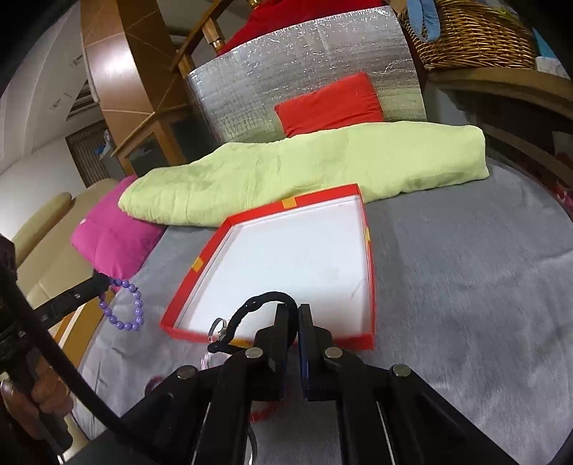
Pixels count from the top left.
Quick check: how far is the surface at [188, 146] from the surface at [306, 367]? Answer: About 109.7 centimeters apart.
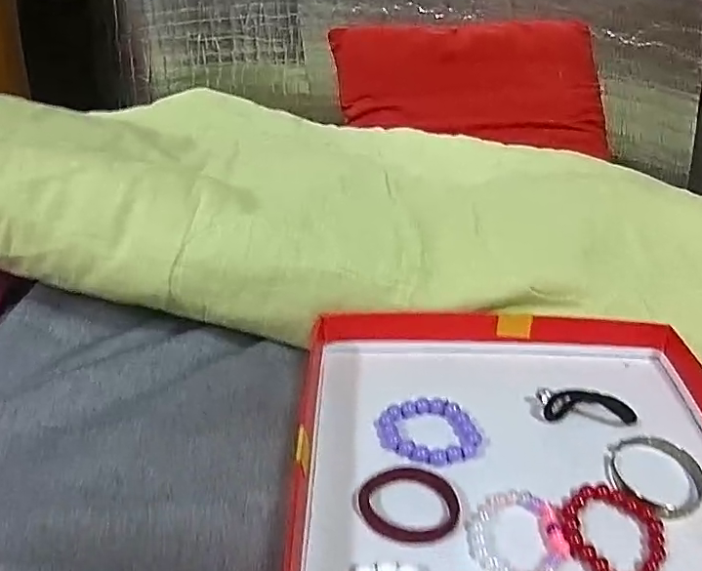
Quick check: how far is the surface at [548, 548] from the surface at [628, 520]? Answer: About 5.3 centimeters apart.
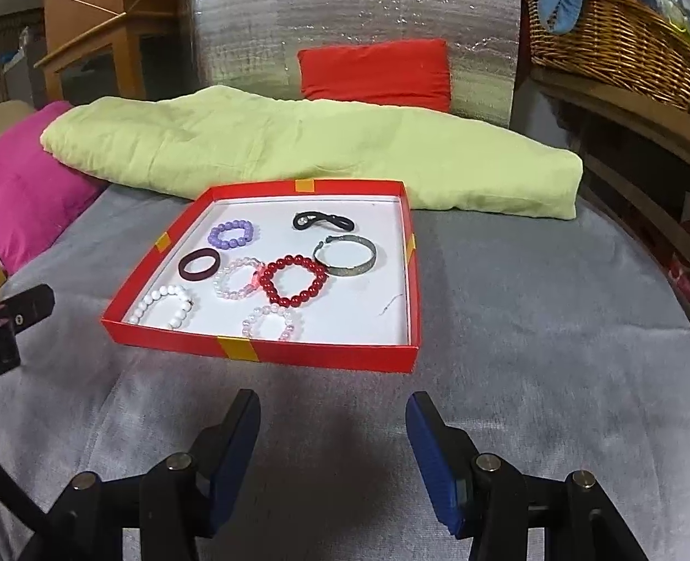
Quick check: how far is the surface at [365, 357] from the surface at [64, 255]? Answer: About 46.2 centimeters apart.
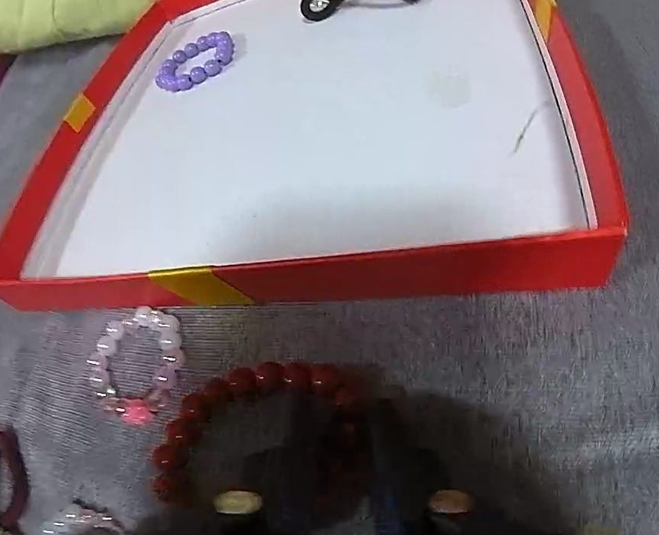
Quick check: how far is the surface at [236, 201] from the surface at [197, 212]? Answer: About 1.9 centimeters apart.
